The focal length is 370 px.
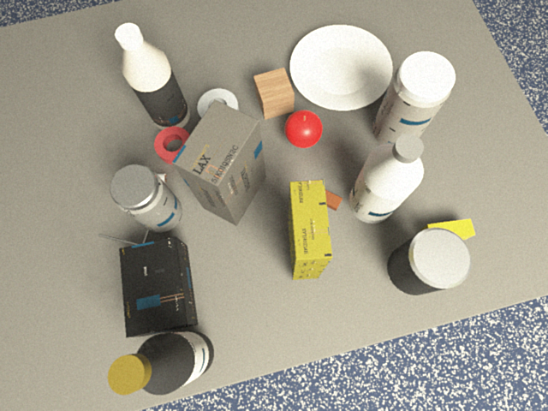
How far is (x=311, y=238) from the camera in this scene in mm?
387

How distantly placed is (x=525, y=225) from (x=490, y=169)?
0.099 metres

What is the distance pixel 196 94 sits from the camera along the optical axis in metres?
0.652

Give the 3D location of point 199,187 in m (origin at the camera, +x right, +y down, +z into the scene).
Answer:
(-0.093, -0.023, 0.464)

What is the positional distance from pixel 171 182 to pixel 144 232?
8.9 centimetres

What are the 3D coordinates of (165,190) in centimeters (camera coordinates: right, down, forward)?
(-14.5, -2.0, 50.1)

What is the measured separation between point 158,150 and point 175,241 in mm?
174

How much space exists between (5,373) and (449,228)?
65.9cm

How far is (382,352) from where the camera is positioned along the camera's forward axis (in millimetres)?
1163

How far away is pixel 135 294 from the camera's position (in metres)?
0.487

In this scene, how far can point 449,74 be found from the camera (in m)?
0.475

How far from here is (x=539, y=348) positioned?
1.154 meters

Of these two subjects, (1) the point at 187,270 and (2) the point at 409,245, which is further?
(1) the point at 187,270

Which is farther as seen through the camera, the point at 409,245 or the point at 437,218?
the point at 437,218

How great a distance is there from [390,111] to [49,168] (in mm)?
547

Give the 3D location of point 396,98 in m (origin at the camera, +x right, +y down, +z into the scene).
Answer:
(0.163, -0.143, 0.500)

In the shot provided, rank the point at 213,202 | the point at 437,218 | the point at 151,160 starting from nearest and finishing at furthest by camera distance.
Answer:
1. the point at 213,202
2. the point at 437,218
3. the point at 151,160

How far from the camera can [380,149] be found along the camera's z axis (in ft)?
1.474

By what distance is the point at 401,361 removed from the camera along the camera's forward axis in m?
1.153

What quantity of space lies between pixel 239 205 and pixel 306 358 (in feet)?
0.760

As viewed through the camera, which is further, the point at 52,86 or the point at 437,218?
the point at 52,86

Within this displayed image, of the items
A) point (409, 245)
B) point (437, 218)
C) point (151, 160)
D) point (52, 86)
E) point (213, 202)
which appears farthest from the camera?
point (52, 86)

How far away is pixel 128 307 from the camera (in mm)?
482
